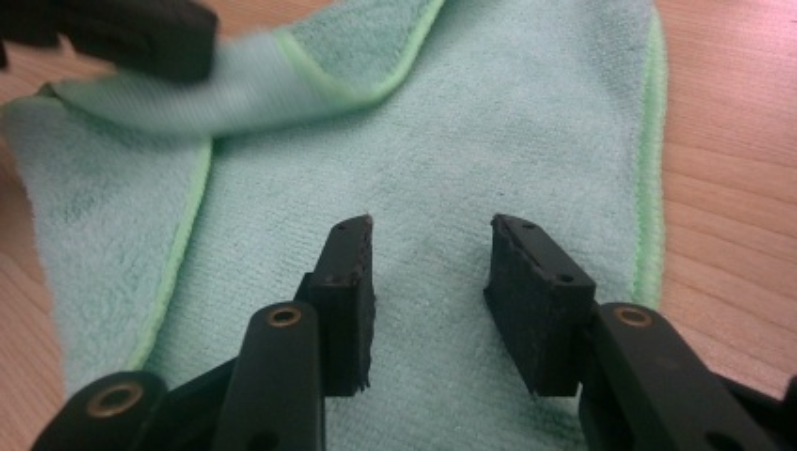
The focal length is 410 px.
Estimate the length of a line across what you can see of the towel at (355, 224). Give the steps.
Physical size ≈ 20.2 cm
Edges: (34, 224), (660, 224)
Size in pixels = 660 - 34 = 626 px
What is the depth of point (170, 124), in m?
0.148
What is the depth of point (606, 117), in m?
0.134
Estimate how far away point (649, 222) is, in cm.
11.4
